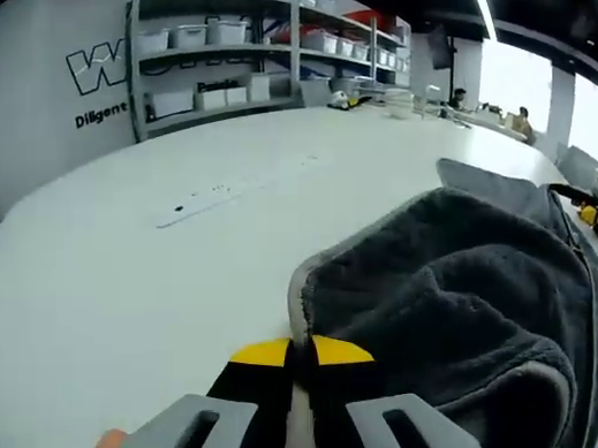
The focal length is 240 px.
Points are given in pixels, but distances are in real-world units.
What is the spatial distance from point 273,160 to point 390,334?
32.0cm

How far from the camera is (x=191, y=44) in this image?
4.738ft

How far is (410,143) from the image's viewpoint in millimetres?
510

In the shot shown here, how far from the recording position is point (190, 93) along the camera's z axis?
5.852 ft

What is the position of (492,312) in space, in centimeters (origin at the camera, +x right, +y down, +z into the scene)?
(11.1, 5.0, 10.0)

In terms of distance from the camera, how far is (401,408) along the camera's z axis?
2.15 inches

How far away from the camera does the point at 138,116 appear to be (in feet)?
4.44

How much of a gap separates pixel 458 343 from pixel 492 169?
1.639ft

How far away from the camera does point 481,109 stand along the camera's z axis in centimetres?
240.5

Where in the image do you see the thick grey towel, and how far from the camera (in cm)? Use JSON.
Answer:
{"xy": [467, 301], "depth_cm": 11.0}

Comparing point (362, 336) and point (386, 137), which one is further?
point (386, 137)

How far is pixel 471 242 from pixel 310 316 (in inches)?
5.75

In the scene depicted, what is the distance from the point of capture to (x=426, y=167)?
367 mm

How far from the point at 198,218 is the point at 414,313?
0.21 metres

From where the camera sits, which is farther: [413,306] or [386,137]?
[386,137]

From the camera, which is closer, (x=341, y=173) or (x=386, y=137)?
(x=341, y=173)

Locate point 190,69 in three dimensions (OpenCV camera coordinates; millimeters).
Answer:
(-1071, -1542, 1902)

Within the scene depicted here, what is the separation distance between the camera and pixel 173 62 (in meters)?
1.74
